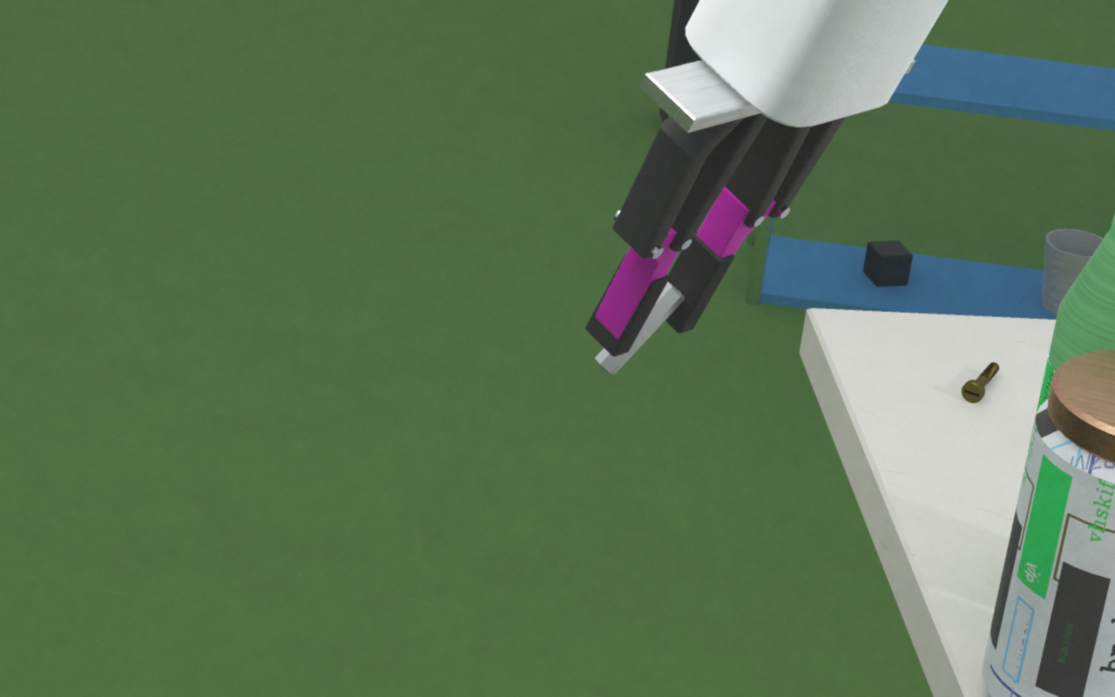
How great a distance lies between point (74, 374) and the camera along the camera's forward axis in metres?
2.72

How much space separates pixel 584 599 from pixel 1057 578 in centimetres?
139.7

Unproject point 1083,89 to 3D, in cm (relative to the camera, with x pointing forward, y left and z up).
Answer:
(297.4, -57.5, 28.3)

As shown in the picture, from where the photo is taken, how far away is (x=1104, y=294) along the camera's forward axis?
1122 millimetres

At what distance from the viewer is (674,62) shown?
3400 mm

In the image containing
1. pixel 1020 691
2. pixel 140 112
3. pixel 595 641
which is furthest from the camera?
pixel 140 112

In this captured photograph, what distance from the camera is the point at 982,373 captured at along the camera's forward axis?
54.18 inches

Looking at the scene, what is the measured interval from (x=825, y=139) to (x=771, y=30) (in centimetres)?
9.1

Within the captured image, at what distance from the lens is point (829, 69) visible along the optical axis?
843 millimetres

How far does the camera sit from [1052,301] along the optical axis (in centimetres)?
305.4

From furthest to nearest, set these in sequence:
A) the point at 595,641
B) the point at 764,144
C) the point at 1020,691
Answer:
the point at 595,641
the point at 1020,691
the point at 764,144

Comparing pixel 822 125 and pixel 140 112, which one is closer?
pixel 822 125

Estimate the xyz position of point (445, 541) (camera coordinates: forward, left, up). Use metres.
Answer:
(2.515, 0.103, -0.178)

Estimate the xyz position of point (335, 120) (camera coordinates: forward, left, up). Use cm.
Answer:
(336.0, 27.4, 28.1)

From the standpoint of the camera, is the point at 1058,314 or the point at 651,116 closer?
the point at 1058,314

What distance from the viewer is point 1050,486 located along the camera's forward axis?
1.06m

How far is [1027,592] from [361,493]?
1534 millimetres

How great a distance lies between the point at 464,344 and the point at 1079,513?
6.028 feet

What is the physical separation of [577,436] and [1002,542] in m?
1.49

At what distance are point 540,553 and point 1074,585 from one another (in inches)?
57.69

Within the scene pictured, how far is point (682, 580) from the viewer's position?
2.50 metres

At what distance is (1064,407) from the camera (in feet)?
3.47
